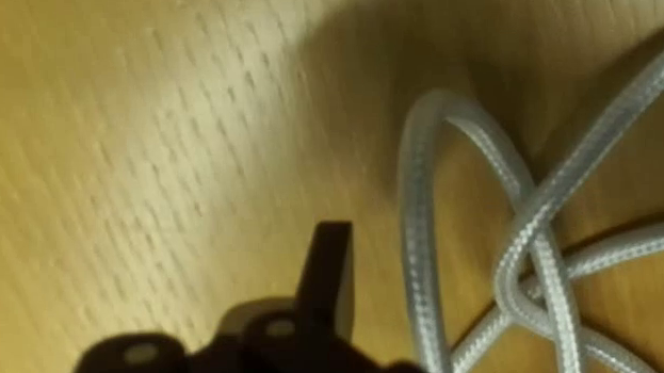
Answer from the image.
For point 346,294 versus point 343,7, the deeper object is point 343,7.
The camera sees point 309,310 at a depth of 12.5 cm.
Point 523,349 has a depth from the camera of 20.4 cm.
A straight line from point 309,310 to point 62,199 would be 10.2 cm long.
Taking depth into account, point 387,213 and point 523,349 are 5.3 cm apart.
The depth of point 62,199 is 20.4 cm.
The distance from the camera to point 233,37 comes out to 17.9 cm.
